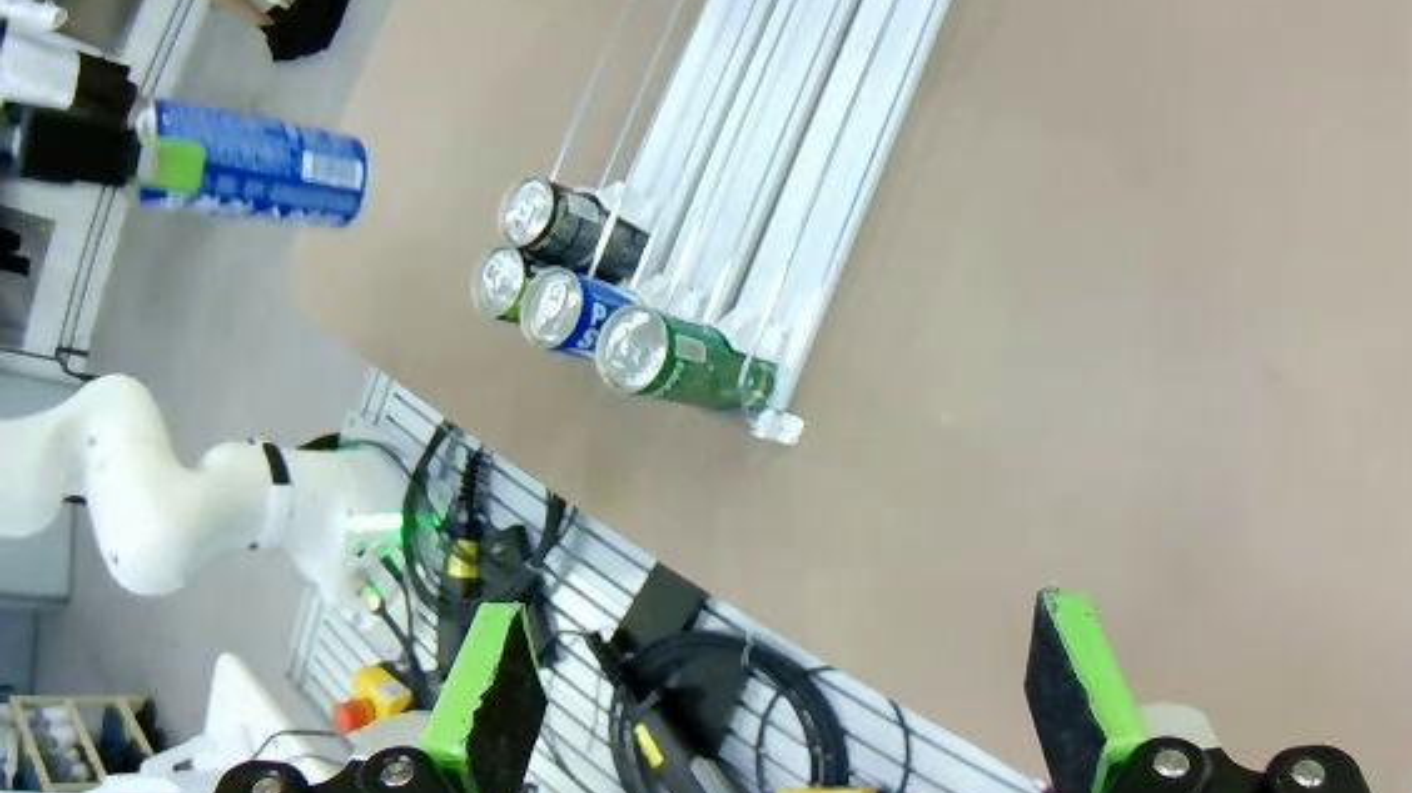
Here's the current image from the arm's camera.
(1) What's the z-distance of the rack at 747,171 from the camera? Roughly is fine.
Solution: 0.67 metres, roughly.
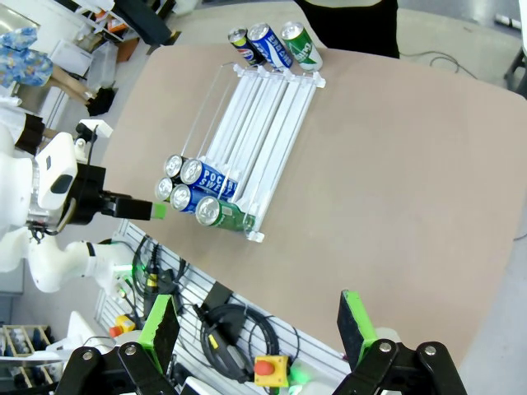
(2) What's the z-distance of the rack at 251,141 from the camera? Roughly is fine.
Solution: 0.67 metres, roughly.
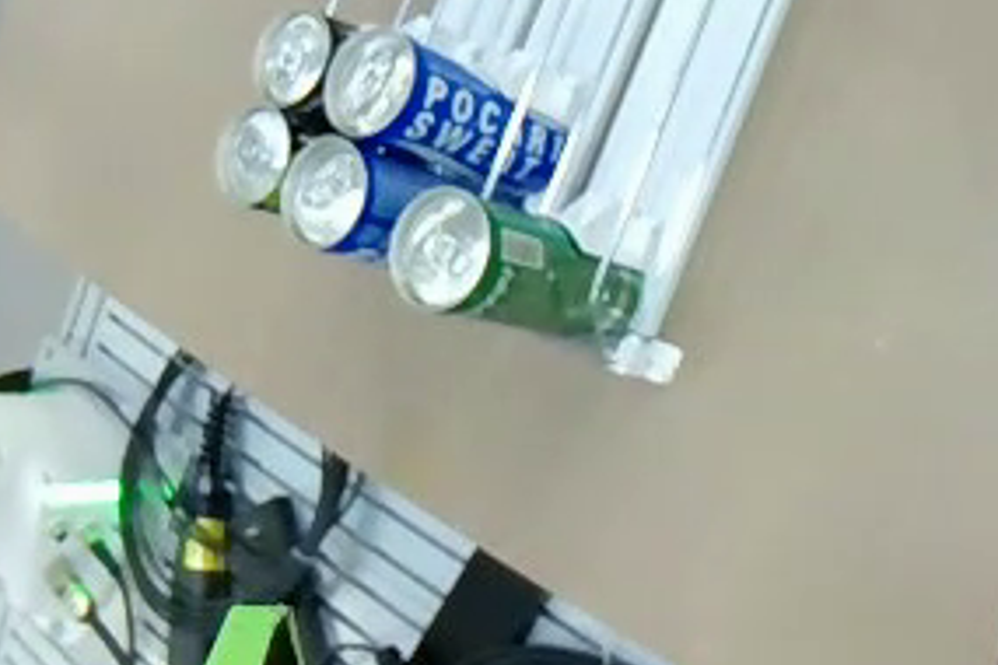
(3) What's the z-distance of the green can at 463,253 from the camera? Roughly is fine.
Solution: 0.51 metres, roughly.
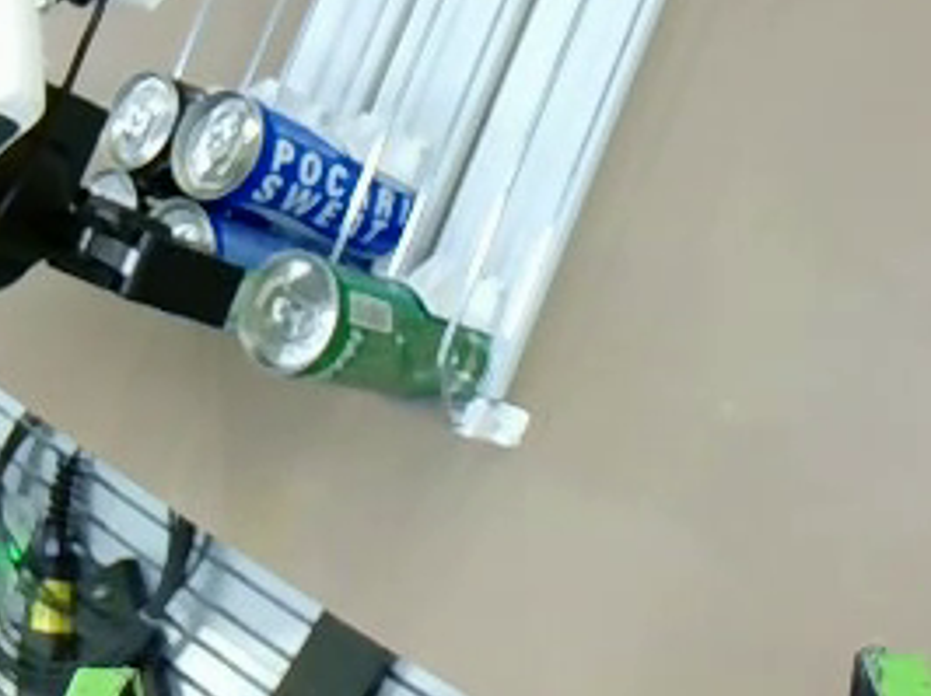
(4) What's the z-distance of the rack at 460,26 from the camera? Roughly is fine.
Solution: 0.67 metres, roughly.
